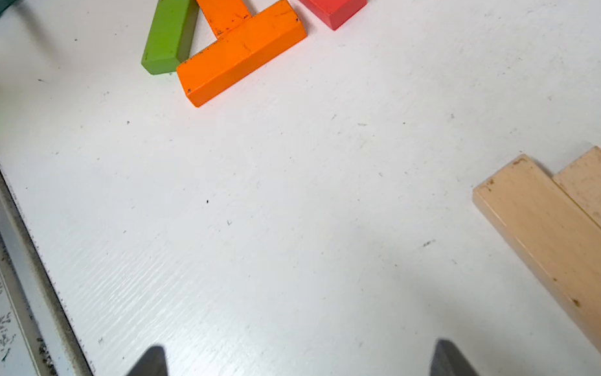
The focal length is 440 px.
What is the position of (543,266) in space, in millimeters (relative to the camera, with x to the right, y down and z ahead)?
(99, 29, 188)

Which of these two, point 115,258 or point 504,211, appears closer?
point 504,211

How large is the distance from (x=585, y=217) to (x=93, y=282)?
255 mm

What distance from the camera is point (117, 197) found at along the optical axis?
11.08 inches

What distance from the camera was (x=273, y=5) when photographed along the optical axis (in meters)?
0.28

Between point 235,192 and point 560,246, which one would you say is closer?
point 560,246

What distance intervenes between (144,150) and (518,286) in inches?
8.95

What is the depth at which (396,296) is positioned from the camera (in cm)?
21.3

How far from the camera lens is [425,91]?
0.25 m

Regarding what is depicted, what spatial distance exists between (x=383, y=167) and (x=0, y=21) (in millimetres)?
409

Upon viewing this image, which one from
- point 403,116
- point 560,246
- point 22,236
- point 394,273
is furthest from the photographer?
point 22,236

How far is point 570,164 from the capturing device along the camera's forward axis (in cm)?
19.9

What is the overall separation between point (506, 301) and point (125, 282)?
0.648ft

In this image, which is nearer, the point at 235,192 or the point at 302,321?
the point at 302,321

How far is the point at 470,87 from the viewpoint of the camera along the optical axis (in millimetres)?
240

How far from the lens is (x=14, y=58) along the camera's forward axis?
0.38 meters

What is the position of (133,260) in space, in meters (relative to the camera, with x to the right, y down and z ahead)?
(-0.098, 0.038, 0.260)

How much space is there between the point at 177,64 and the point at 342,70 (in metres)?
0.12

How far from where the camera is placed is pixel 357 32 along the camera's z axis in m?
0.28

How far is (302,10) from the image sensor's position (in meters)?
0.29

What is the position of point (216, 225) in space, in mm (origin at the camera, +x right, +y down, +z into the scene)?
(-48, 19, 253)

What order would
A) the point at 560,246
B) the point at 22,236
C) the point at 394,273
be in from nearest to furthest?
the point at 560,246 < the point at 394,273 < the point at 22,236
